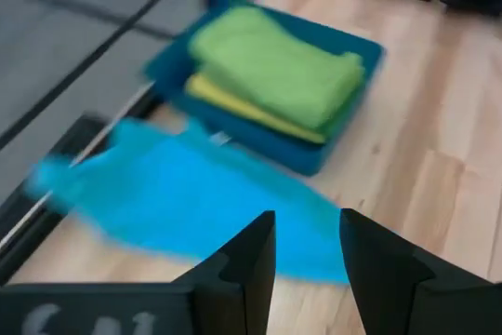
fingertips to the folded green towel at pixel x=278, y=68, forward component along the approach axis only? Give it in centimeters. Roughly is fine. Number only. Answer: 28
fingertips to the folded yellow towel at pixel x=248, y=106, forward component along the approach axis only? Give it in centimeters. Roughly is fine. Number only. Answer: 30
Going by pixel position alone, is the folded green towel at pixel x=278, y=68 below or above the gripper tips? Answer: above
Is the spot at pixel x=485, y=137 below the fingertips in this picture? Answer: no
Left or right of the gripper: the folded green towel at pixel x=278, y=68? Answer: left
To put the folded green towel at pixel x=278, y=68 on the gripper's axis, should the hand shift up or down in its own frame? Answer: up
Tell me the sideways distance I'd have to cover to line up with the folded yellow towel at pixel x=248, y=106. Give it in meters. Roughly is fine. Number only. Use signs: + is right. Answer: -0.05
